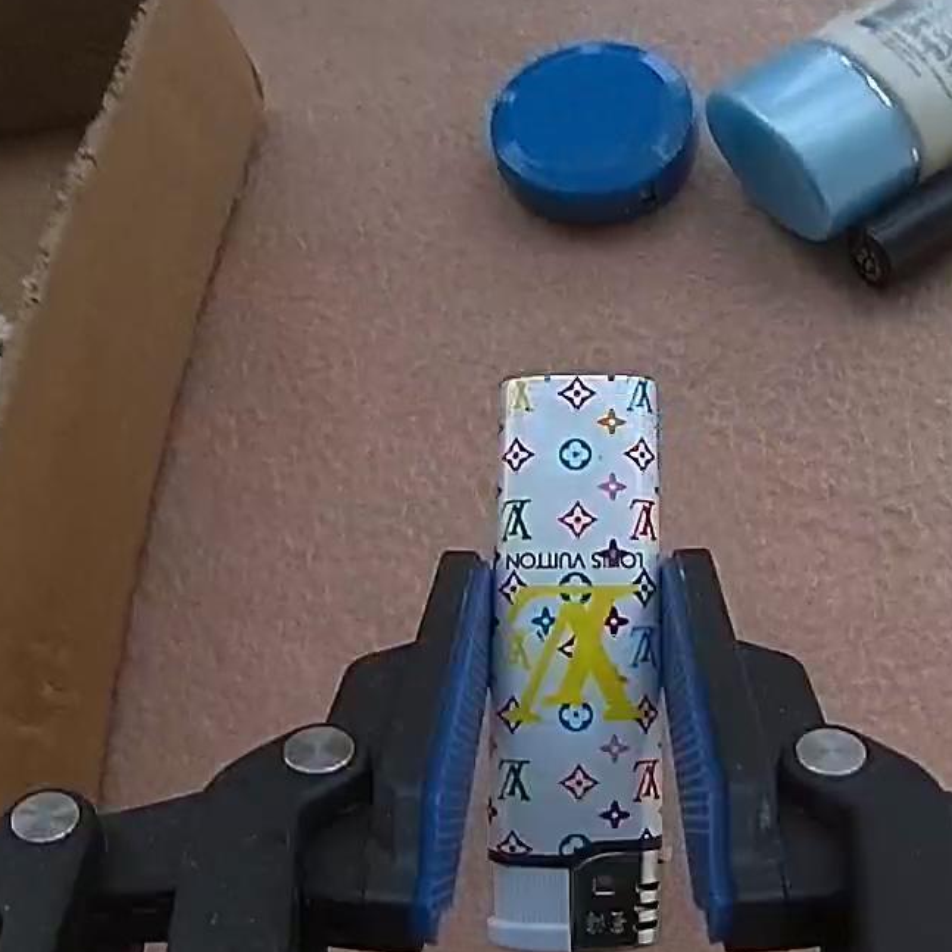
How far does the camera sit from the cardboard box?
0.250 m
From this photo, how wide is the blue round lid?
0.048 m
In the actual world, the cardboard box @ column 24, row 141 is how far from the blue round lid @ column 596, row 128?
0.188 m
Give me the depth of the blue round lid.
0.206 m
